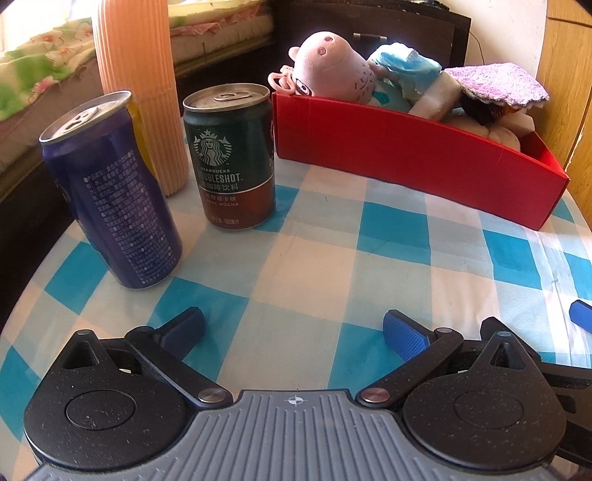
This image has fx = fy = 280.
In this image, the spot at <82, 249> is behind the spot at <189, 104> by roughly 4.0cm.
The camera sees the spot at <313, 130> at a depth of 23.0cm.
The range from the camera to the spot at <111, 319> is 14.5cm.
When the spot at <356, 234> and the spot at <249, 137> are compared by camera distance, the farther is the spot at <356, 234>.
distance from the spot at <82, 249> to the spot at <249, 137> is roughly 17.0cm
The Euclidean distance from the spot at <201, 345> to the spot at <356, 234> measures 12.8cm.
